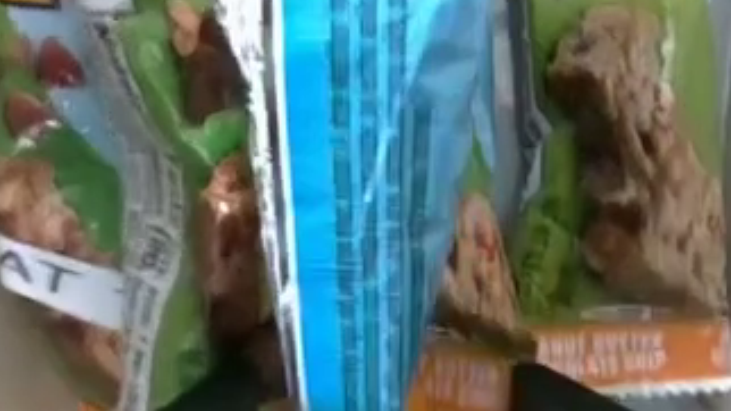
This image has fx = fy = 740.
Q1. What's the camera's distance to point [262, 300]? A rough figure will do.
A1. I'd say 10 cm.

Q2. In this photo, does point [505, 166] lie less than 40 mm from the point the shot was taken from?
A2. no

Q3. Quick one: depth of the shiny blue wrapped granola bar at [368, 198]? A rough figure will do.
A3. Its depth is about 9 cm.

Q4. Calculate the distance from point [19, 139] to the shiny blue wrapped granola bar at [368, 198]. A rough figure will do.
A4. Roughly 6 cm.

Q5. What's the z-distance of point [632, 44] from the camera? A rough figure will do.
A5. Point [632, 44] sits about 10 cm away.

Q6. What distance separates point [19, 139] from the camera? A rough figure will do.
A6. That's 11 cm.

